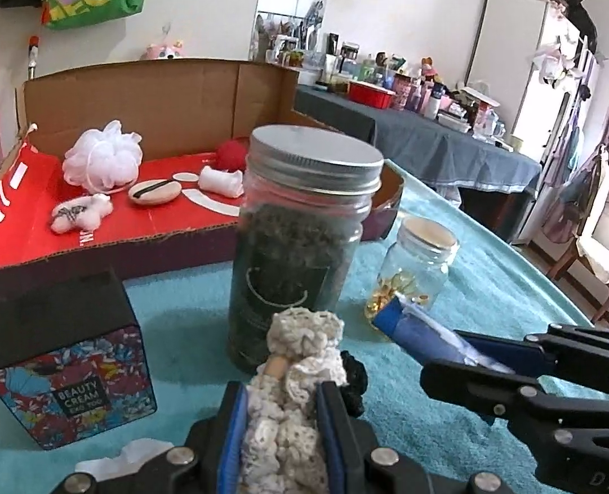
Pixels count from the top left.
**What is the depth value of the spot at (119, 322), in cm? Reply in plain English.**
Depth: 12 cm.

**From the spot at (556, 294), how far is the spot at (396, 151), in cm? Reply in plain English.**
Roughly 67 cm.

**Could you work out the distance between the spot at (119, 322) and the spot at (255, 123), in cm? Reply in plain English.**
roughly 42 cm

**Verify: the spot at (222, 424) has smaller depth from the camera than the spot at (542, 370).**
yes

